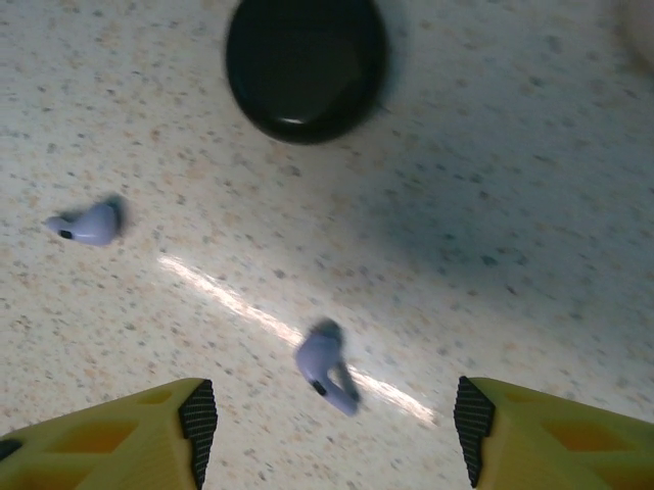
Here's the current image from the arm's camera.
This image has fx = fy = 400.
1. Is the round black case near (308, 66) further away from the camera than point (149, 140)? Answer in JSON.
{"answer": false}
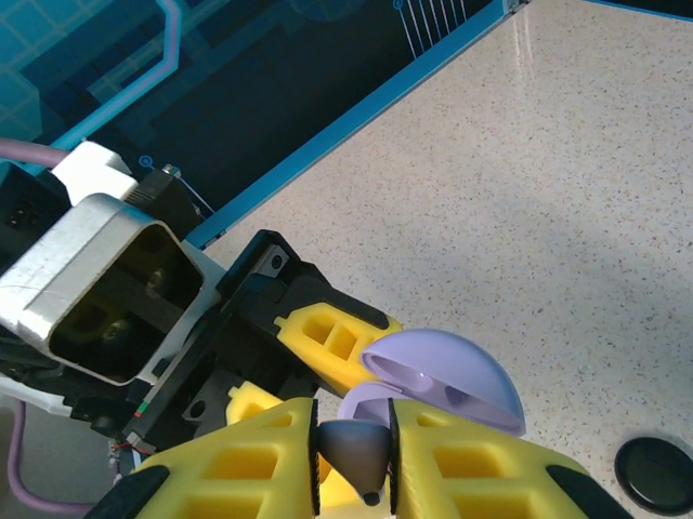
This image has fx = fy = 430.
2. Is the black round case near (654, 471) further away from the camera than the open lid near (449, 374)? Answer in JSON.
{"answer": true}
